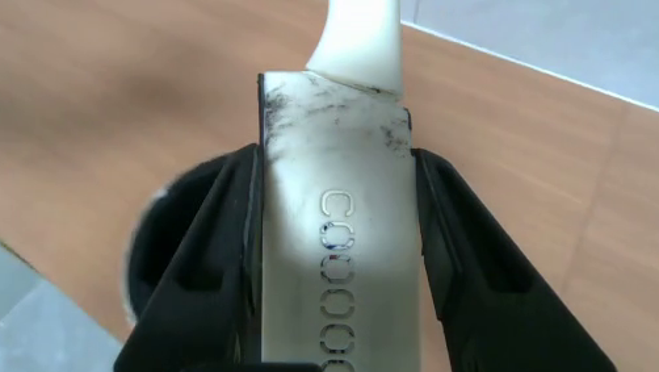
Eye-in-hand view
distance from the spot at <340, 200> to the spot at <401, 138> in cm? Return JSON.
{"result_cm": 2.5}
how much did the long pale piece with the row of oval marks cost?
i can't tell its price from the photo.
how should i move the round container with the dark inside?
keep it upright and steady
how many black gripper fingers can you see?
two
